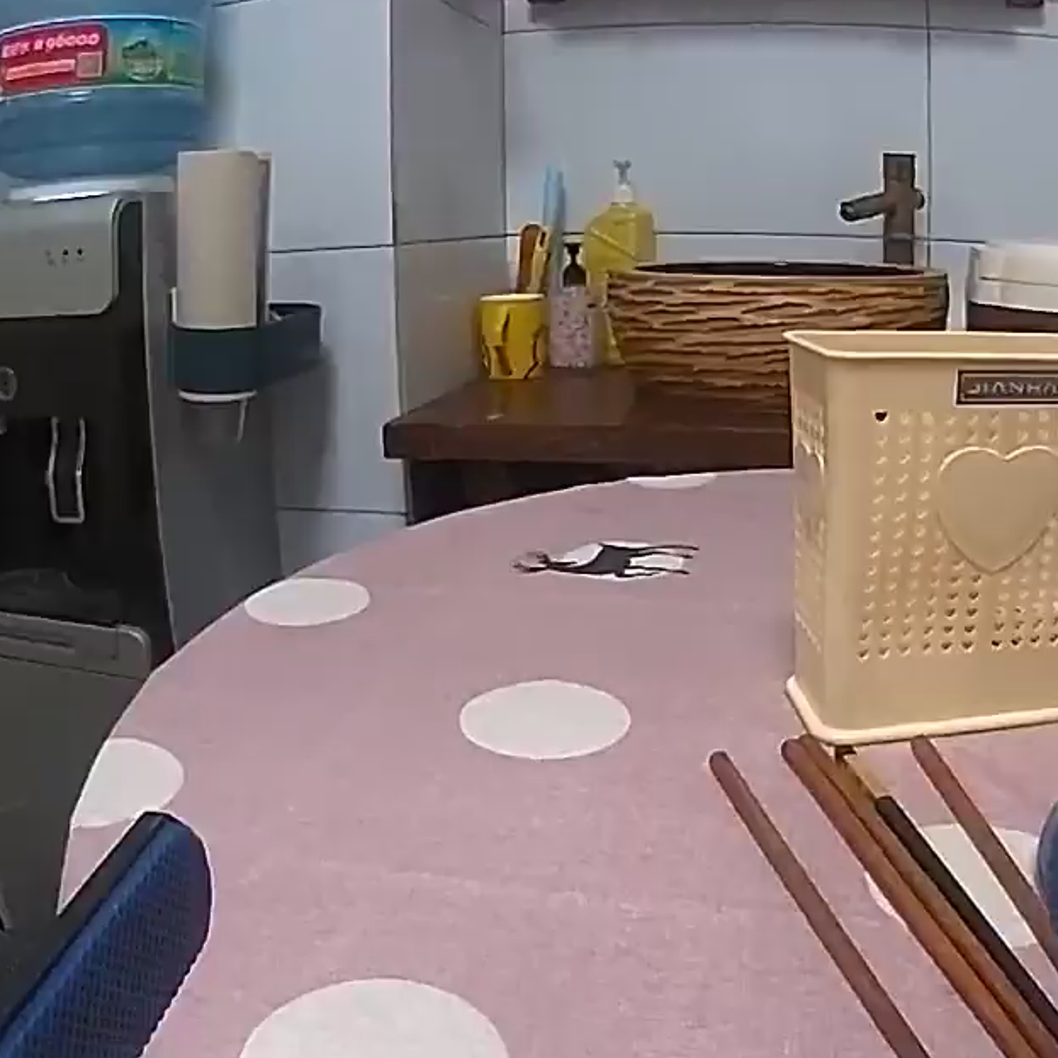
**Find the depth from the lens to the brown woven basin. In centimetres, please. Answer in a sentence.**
The brown woven basin appears at a camera distance of 101.9 centimetres.

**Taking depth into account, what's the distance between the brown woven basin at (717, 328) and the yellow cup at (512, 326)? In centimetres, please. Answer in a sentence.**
The yellow cup at (512, 326) lies at a distance from the brown woven basin at (717, 328) of about 36.6 centimetres.

